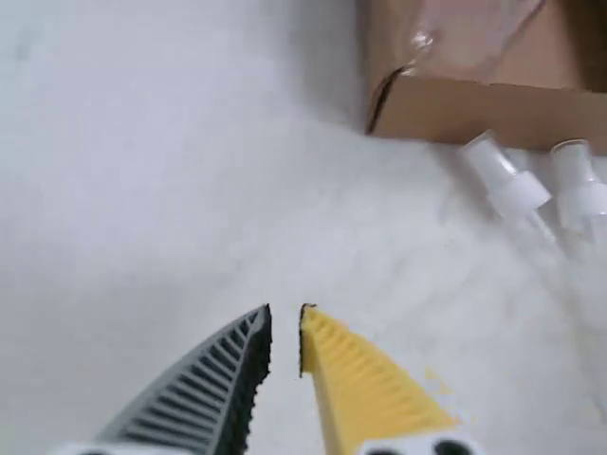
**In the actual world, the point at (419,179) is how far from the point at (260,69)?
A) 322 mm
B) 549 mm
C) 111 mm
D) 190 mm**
C

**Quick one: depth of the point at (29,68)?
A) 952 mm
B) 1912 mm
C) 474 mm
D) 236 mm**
D

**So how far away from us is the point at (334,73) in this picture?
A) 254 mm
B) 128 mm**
A

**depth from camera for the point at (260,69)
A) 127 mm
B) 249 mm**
B

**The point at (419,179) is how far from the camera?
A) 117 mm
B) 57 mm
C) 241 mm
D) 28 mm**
C

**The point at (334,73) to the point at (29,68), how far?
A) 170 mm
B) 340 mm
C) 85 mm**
A

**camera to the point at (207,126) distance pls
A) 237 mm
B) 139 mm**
A

